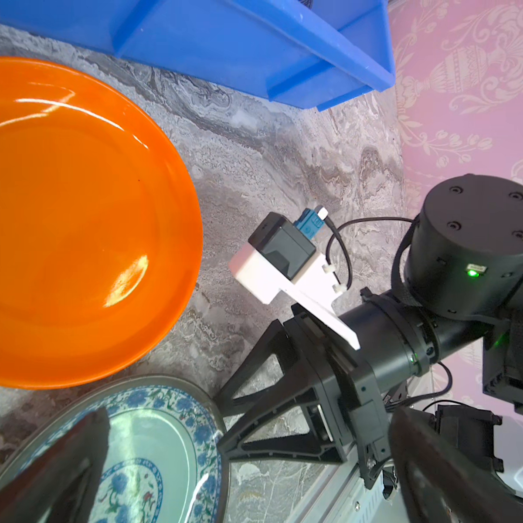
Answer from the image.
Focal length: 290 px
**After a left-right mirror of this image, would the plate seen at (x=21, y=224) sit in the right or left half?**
right

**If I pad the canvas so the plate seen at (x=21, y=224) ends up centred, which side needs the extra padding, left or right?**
left

